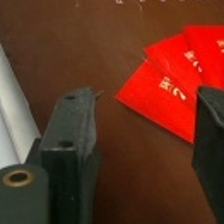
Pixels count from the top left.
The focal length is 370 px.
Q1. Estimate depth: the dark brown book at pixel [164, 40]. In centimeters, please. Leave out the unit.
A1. 17.2

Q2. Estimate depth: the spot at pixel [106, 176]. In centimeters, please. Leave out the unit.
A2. 12.4

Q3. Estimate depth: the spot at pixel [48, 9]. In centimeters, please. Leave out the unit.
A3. 15.8

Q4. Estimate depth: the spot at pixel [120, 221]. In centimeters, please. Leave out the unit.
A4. 11.1

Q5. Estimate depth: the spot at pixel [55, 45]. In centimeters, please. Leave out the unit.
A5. 14.8

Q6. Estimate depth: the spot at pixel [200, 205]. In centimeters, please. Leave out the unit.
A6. 12.7

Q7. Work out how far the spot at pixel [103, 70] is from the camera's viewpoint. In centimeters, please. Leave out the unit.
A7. 14.9

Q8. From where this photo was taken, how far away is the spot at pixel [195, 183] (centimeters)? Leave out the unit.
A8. 13.2

